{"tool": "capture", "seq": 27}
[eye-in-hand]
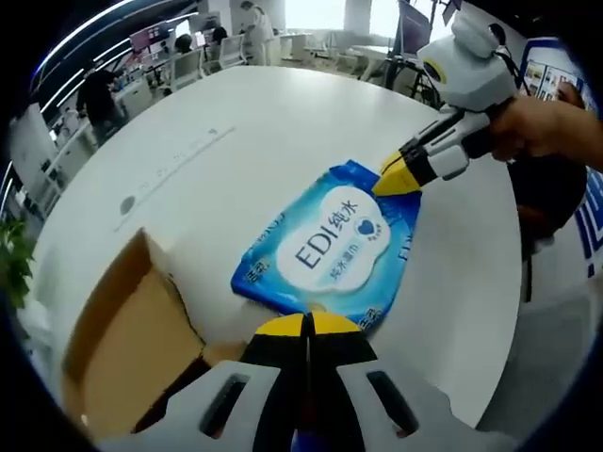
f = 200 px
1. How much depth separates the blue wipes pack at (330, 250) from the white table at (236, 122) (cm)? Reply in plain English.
Relative to the blue wipes pack at (330, 250), the white table at (236, 122) is further back by 18.1 centimeters.
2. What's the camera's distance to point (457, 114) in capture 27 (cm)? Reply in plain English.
The depth of point (457, 114) in capture 27 is 12.4 centimeters.
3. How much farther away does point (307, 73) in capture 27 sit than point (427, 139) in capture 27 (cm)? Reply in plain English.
How much farther point (307, 73) in capture 27 is than point (427, 139) in capture 27 from the camera: 37.5 centimeters.
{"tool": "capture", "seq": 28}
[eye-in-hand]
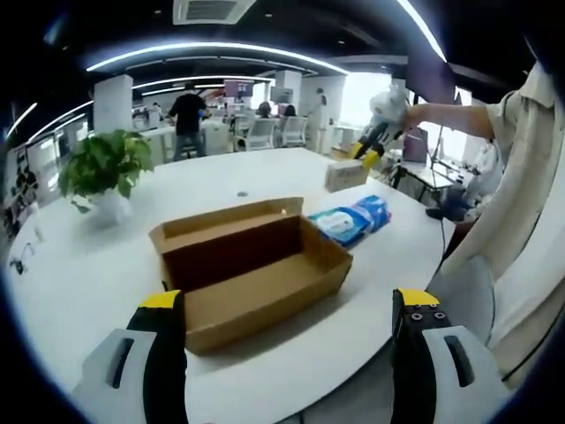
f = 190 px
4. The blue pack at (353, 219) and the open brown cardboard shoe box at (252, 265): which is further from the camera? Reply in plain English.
When the blue pack at (353, 219) and the open brown cardboard shoe box at (252, 265) are compared by camera distance, the farther is the blue pack.
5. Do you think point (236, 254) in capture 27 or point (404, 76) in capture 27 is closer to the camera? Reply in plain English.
Between point (236, 254) in capture 27 and point (404, 76) in capture 27, the one closer to the camera is point (236, 254) in capture 27.
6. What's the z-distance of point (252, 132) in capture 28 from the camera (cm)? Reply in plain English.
Relative to the camera, point (252, 132) in capture 28 sits at a depth of 250.6 centimeters.
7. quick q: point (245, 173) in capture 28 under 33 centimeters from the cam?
no
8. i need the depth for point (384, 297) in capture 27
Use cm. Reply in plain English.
The estimated depth of point (384, 297) in capture 27 from the camera is 14.0 centimeters.
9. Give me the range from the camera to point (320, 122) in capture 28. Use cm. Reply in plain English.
In camera coordinates, point (320, 122) in capture 28 has a depth of 336.9 centimeters.
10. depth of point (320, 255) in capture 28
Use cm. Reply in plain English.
The depth of point (320, 255) in capture 28 is 36.5 centimeters.
